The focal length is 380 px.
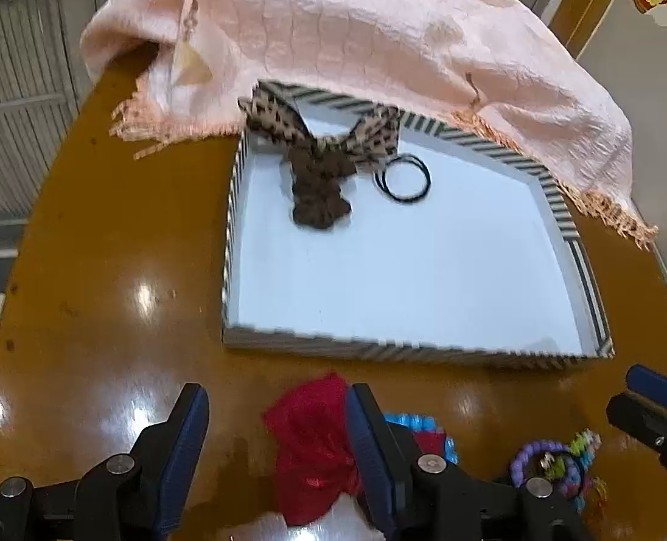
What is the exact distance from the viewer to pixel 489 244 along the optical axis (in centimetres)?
31.9

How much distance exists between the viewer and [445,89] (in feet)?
1.314

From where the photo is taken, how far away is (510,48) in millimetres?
374

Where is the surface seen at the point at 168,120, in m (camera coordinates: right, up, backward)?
(-0.136, 0.132, -0.280)

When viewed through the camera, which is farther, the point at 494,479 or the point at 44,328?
the point at 494,479

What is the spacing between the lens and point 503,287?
0.979ft

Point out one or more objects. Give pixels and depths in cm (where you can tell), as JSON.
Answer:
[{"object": "purple bead bracelet", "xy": [540, 461]}, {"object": "red bow", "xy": [309, 454], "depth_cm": 17.1}, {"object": "black hair tie", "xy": [406, 181]}, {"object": "leopard bow", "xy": [373, 136], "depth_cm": 30.4}, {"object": "brown scrunchie", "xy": [318, 193], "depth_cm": 26.2}, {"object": "striped-rim tray", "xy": [412, 348], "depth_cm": 20.5}]

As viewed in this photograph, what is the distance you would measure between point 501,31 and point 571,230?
28.2 centimetres

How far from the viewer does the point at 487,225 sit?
0.332m

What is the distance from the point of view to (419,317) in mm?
256

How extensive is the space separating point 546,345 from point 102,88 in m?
0.490

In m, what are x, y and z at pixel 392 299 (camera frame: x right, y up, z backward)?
(0.041, -0.020, -0.257)

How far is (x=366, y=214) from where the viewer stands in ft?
0.947

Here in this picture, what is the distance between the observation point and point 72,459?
0.485 feet

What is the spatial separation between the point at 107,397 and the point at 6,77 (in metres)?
0.797

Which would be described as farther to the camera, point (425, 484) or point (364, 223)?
point (364, 223)

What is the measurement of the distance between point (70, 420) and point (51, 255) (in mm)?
116

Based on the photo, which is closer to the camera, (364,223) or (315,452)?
(315,452)
